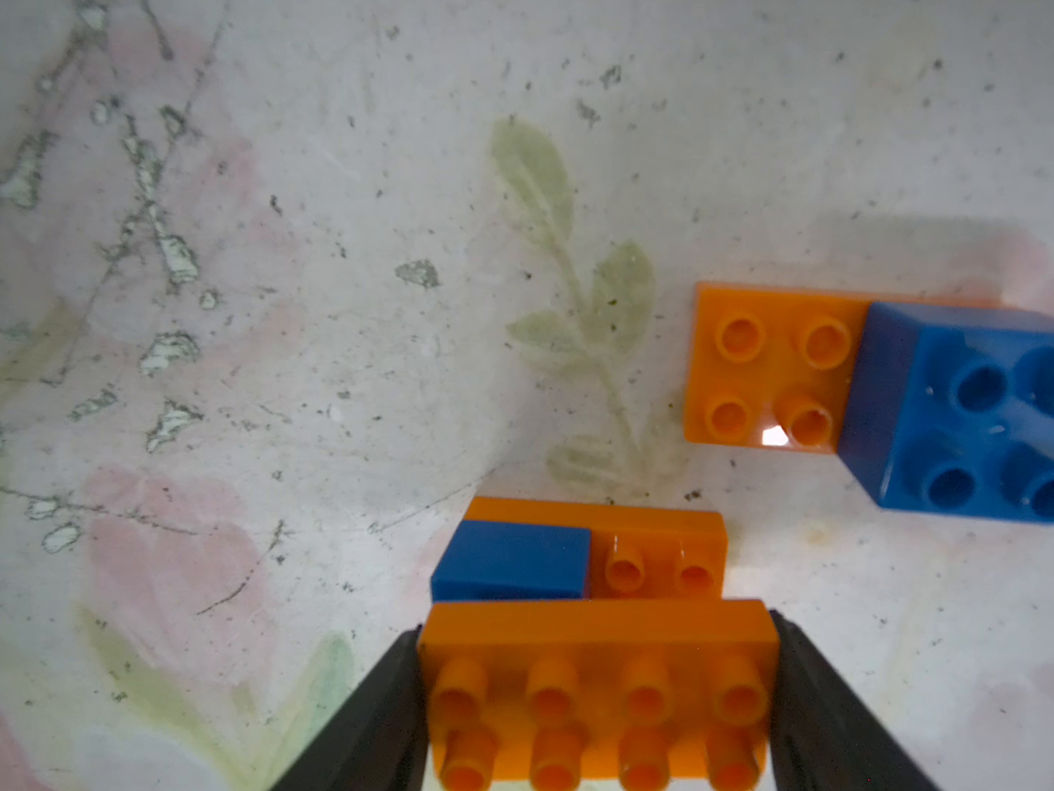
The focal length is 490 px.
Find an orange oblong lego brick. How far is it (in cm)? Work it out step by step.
Location: (571, 689)
Edge pixels: (597, 600), (599, 778)
Size in the image = √((599 − 597)² + (778 − 600)²) = 178 px
Actual size ≈ 3.0 cm
Distance from the camera = focal length × actual size ÷ size in the image = 490 × 3.0 ÷ 178 = 8.3 cm
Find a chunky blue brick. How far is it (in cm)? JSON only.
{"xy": [985, 391], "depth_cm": 7.7}
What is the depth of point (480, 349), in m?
0.115
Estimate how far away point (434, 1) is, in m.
0.095
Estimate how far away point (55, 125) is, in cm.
10.8
